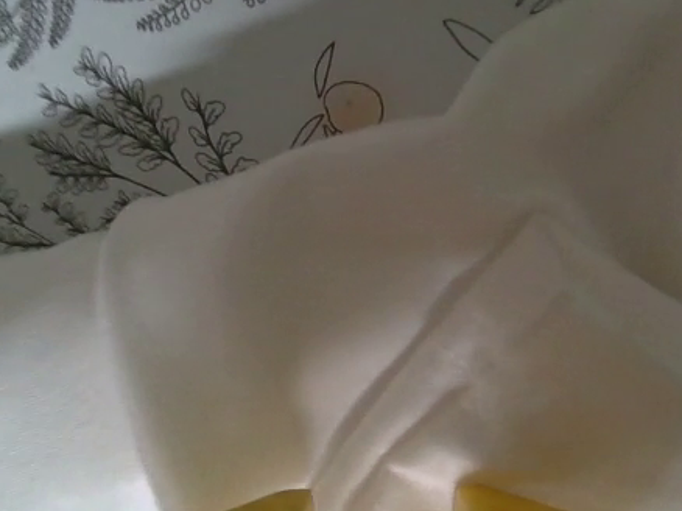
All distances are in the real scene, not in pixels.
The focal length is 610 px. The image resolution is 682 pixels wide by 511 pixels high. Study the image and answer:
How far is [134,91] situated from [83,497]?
65mm

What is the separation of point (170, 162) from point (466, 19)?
0.055 metres

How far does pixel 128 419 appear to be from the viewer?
8.9 centimetres

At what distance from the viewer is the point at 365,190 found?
0.264 feet

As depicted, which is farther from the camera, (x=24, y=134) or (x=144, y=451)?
(x=24, y=134)

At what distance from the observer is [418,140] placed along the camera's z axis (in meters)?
0.079

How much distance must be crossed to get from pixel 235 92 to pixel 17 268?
0.044 metres

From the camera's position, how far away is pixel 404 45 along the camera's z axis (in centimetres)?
9.0

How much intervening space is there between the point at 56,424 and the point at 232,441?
27mm

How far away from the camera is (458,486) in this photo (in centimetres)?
8.7

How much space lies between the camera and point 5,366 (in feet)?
0.302

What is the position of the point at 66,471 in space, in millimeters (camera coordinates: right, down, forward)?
(-42, 33, 94)

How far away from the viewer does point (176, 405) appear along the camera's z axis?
0.288 feet

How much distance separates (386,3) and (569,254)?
0.144ft

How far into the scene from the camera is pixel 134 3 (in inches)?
3.79

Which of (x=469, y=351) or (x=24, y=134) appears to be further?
(x=24, y=134)

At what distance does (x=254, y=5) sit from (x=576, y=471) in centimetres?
8.4

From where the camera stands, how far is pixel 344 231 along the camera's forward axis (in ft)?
0.269

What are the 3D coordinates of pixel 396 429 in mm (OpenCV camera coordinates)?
(8, 26, 88)

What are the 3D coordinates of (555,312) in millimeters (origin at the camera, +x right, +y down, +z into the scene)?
(30, 8, 82)

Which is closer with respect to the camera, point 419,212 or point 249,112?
point 419,212
